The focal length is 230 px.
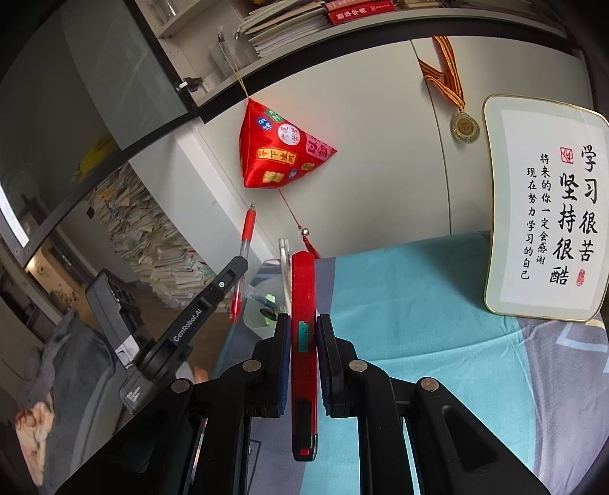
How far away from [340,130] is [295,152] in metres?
0.119

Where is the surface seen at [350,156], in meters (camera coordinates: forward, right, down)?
(0.464, 0.104, -0.223)

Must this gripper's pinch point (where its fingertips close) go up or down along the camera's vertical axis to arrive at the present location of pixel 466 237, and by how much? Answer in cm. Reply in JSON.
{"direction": "up", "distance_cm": 7.2}

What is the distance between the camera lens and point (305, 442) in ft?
0.296

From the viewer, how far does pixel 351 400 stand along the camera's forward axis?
0.068 meters

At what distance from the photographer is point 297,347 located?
107mm

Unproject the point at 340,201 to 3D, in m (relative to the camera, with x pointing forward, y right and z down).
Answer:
(0.554, 0.092, -0.142)

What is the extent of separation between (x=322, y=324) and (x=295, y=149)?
367mm

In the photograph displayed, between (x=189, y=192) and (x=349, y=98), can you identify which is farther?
(x=189, y=192)

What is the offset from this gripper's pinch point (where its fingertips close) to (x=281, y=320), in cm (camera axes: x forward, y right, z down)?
(-1.9, -1.1, -0.7)

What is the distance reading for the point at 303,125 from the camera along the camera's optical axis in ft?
1.421

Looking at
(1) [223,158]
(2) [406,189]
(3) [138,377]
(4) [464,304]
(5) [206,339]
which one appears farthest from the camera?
(5) [206,339]

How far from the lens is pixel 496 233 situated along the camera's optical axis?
0.591 ft

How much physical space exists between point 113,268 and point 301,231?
3045mm

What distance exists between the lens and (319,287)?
36.9 cm

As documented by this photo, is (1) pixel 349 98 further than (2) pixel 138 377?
Yes

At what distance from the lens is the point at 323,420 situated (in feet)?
0.711

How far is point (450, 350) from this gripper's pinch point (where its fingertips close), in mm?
192

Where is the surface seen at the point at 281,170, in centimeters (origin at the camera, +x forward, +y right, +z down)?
(39.4, -3.8, -15.8)

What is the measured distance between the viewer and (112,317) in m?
0.131

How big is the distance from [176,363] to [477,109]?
59.7 cm

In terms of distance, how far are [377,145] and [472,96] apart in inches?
9.53

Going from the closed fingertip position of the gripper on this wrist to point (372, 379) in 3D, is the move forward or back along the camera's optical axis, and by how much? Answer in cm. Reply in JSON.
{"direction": "back", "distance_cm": 5.9}

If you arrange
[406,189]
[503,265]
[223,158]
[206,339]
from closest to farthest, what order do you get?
[503,265] → [406,189] → [223,158] → [206,339]

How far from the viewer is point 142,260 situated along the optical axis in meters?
1.150

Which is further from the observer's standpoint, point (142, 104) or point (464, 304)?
point (142, 104)

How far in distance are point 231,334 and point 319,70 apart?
0.514 m
